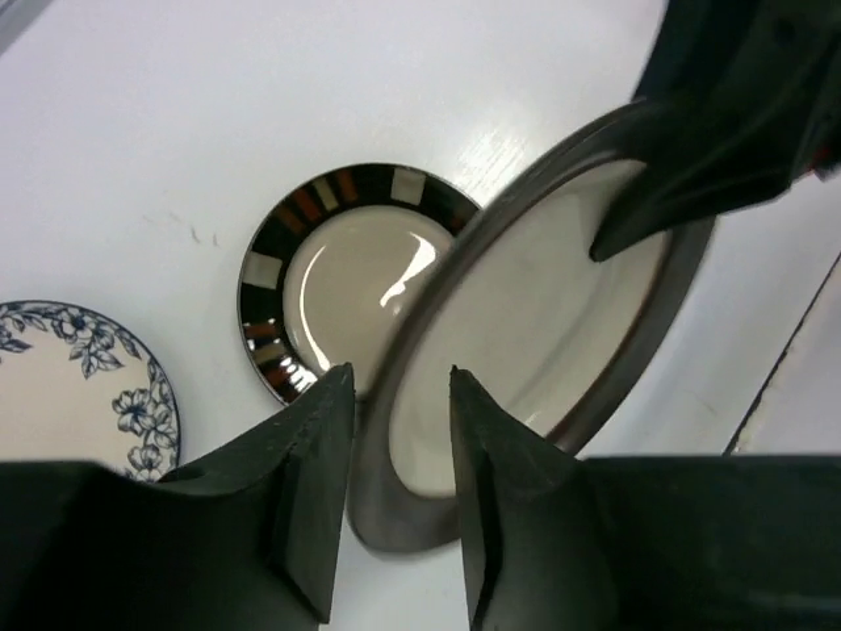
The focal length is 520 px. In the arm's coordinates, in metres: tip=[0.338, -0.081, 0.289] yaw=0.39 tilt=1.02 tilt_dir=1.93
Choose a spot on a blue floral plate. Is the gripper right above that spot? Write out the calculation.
Blue floral plate: at (86, 393)
Spot straight below the gripper: (401, 381)
Error right in the image ~ -0.242 m
Error up in the image ~ -0.002 m
Image right, in the arm's axes = (cos(yaw), sin(yaw)) = (cos(0.39), sin(0.39)) = (0.925, 0.380)
Image up, in the arm's axes = (-sin(yaw), cos(yaw)) = (-0.380, 0.925)
Move = error right * image right + error up * image up = -0.242 * (0.925, 0.380) + (-0.002) * (-0.380, 0.925) = (-0.223, -0.094) m
New position = tip + move = (0.338, -0.081) + (-0.223, -0.094) = (0.115, -0.175) m
Distance to move = sqrt((-0.223)**2 + (-0.094)**2) = 0.242 m
Lined up (within 0.02 m)? 0.242 >= 0.02, so no
